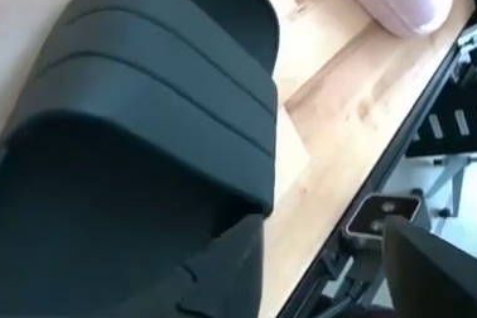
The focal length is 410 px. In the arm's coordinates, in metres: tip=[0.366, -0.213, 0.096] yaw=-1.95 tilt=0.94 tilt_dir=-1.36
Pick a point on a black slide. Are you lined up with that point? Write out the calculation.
Black slide: at (128, 172)
Spot straight below the gripper: (141, 228)
Offset right in the image: about -0.009 m
Offset up in the image: about 0.023 m
Image right, in the arm's axes = (cos(yaw), sin(yaw)) = (cos(-1.95), sin(-1.95)) = (-0.370, -0.929)
Image up, in the arm's axes = (-sin(yaw), cos(yaw)) = (0.929, -0.370)
Move = offset right * image right + offset up * image up = -0.009 * (-0.370, -0.929) + 0.023 * (0.929, -0.370) = (0.025, 0.000) m
Goal = tip + move = (0.366, -0.213) + (0.025, 0.000) = (0.391, -0.213) m
Length of the move = sqrt(0.025^2 + 0.000^2) = 0.025 m
Lined up (within 0.02 m)? 0.025 >= 0.02, so no
